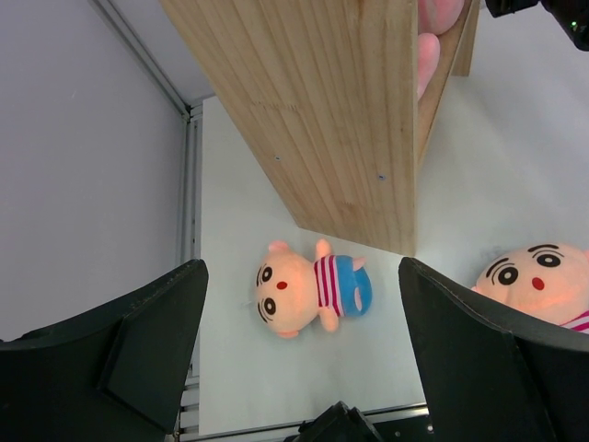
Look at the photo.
What's the lateral misalignment of the pink toy near [438, 14] relative to the jaws?
Answer:
14.9 centimeters to the right
How far ahead, along the approach direction, is the peach stuffed toy near [297, 289] from the gripper fingers?
Answer:
16.0 centimeters
Would the pink toy near [438, 14] remain out ahead of the end effector after it moves 20 centimeters forward? True or false?
Answer:
true
